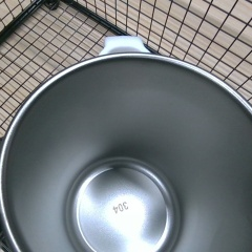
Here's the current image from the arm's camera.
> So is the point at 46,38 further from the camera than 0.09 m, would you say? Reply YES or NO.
YES
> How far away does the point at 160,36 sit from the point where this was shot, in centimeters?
22.4
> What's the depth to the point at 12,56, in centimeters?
21.8
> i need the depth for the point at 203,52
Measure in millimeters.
227
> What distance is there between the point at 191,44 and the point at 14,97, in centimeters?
17.8
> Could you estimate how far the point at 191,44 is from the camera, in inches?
9.0
